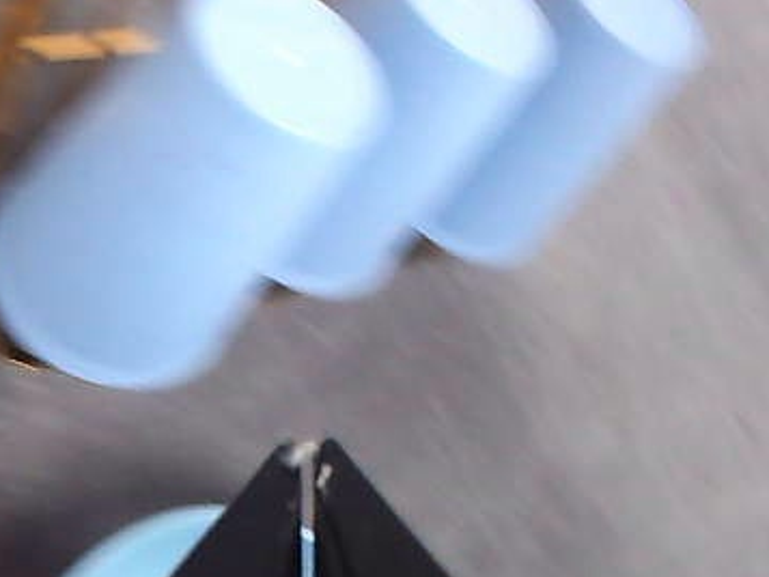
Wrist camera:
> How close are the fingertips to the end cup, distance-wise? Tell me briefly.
Estimated at 13.4 cm.
